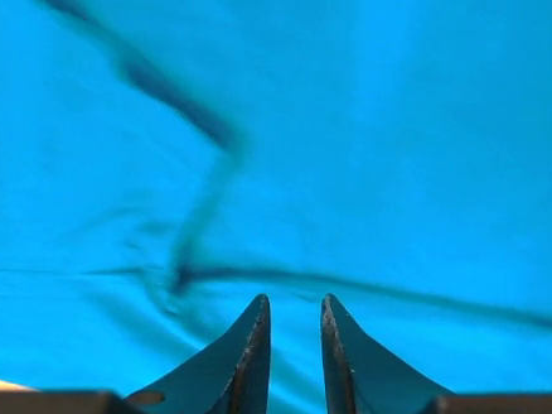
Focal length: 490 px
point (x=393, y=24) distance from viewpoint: 189 millimeters
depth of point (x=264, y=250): 232 millimeters
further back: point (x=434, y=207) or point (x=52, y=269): point (x=52, y=269)
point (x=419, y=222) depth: 217 millimeters
